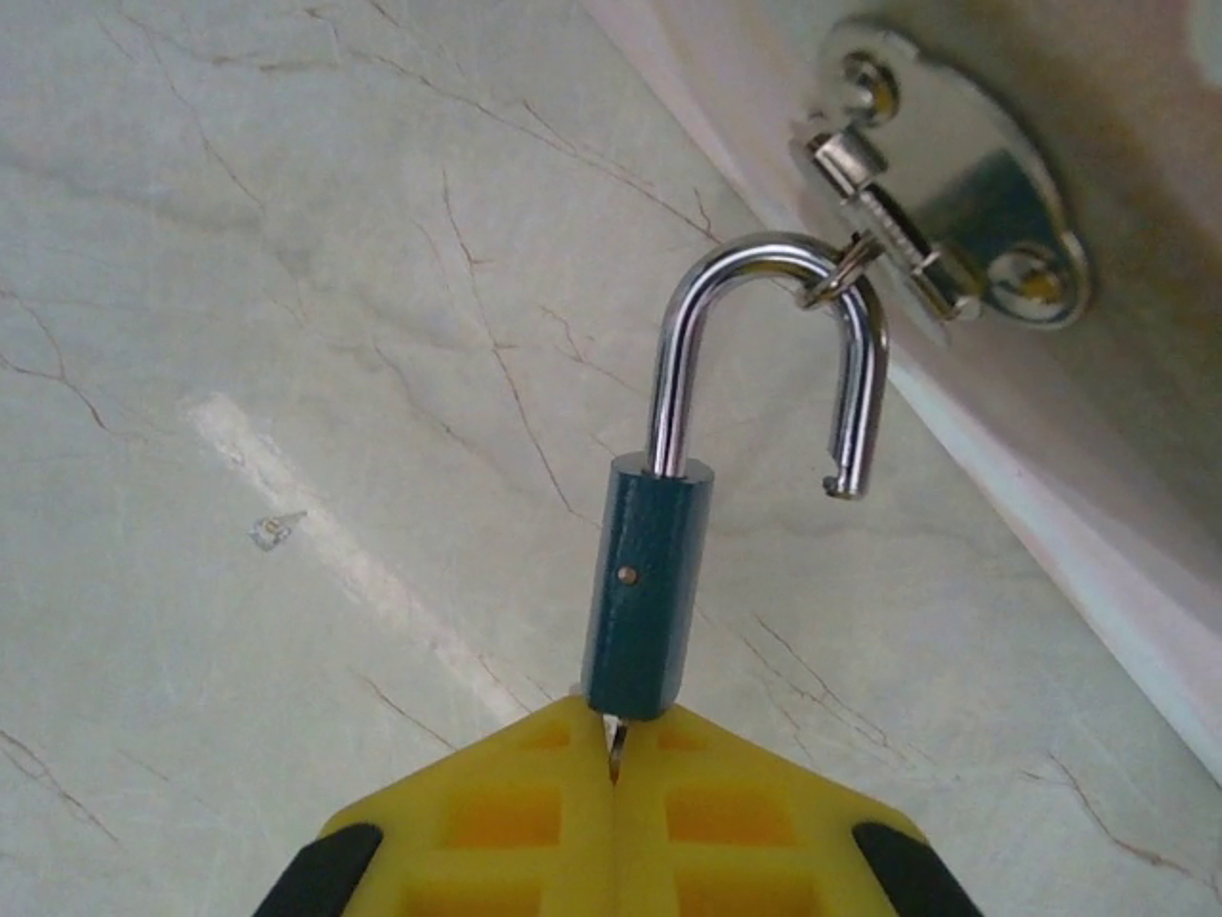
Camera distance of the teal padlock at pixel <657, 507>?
7.7 cm
